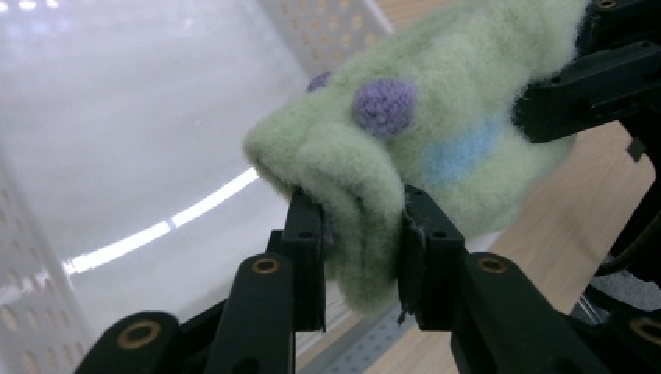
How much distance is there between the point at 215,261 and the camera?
0.640ft

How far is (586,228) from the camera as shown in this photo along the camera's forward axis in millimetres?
345

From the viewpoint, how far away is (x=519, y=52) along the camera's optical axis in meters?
0.100

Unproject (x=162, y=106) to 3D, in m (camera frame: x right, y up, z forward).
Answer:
(-0.107, 0.052, 0.216)

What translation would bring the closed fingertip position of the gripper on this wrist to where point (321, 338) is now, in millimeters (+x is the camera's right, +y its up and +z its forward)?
(-15, -83, 87)

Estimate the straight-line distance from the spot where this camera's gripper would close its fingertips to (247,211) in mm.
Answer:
118

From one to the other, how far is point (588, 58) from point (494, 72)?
0.034m

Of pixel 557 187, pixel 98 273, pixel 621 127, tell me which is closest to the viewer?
pixel 98 273

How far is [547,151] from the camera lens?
119 mm

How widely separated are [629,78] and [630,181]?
418mm

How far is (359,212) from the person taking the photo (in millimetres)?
80

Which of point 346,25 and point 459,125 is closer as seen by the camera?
point 459,125

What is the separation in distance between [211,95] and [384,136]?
18.6 centimetres

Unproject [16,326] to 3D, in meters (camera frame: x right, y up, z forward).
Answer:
(-0.110, -0.049, 0.118)

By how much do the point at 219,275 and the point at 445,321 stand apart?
0.502 ft

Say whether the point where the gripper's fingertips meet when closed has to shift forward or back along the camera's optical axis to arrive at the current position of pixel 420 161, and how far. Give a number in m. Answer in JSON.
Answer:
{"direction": "back", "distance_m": 0.024}

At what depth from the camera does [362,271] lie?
8.8 centimetres

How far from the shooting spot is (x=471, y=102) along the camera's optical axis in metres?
0.102

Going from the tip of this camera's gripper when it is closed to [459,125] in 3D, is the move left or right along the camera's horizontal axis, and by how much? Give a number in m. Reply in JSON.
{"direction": "right", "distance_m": 0.030}

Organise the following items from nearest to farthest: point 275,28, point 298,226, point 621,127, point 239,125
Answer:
point 298,226, point 239,125, point 275,28, point 621,127

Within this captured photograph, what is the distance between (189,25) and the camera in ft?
0.808

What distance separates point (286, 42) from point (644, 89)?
0.226 m

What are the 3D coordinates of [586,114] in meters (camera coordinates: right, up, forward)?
(0.084, 0.024, 0.110)

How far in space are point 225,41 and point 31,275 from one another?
0.190 metres

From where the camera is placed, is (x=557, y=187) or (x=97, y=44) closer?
(x=97, y=44)

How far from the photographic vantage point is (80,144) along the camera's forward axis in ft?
0.618
